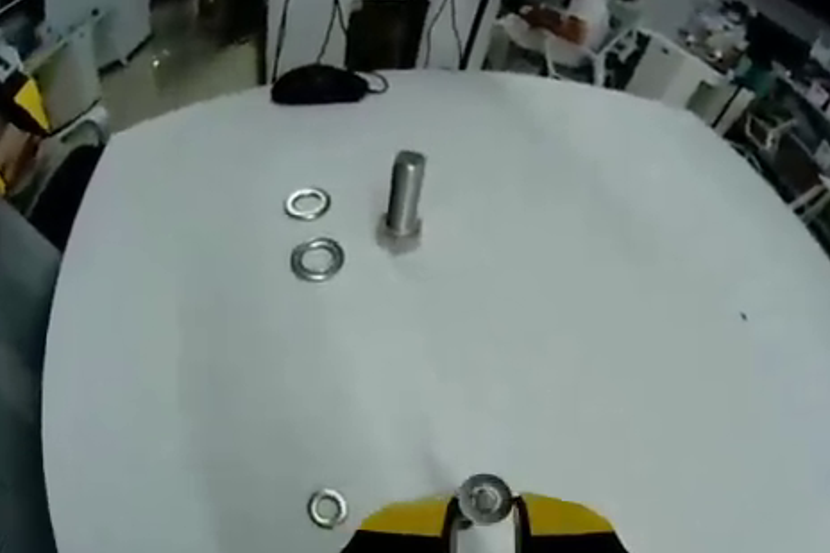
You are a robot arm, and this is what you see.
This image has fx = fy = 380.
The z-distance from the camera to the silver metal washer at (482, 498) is 123 millimeters.
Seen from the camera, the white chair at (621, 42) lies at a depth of 2409 millimeters.
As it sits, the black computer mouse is 33 millimeters tall.
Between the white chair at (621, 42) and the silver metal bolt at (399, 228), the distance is 3508 millimeters.
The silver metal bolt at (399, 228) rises 68 millimeters from the work surface.
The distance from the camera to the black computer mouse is 324 millimeters.
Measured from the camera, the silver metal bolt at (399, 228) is 239 millimeters away.
